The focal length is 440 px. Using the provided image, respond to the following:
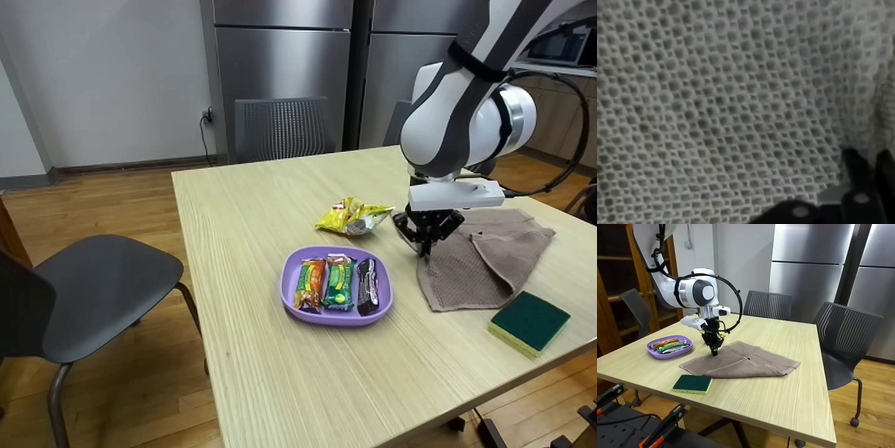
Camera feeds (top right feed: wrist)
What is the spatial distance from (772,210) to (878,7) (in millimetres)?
76

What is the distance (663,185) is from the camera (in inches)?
7.08

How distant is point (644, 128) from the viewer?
174 mm

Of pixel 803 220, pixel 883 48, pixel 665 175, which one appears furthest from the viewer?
pixel 665 175

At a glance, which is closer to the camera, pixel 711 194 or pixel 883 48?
pixel 883 48

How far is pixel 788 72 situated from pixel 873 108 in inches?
1.32

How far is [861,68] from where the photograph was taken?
5.89 inches

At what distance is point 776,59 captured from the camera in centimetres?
15.6

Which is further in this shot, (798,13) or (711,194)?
(711,194)

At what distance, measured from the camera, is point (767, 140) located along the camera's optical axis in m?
0.168

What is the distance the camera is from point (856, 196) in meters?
0.118

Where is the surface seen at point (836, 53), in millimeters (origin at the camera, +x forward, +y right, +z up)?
(152, 32, 21)

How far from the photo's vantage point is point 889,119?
0.158m

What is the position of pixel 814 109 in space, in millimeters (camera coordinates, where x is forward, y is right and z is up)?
(160, 25, 1)

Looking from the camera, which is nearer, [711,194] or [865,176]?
[865,176]

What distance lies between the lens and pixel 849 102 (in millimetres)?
156

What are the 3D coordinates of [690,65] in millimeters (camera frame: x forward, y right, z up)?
(163, -20, 17)

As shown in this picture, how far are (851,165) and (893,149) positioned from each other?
0.029 m

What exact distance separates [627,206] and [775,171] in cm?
6.4

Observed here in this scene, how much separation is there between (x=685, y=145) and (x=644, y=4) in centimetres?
5.4

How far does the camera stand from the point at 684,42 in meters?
0.159

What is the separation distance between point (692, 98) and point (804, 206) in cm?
6.6

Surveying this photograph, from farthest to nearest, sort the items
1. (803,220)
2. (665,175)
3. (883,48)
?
(665,175) → (883,48) → (803,220)
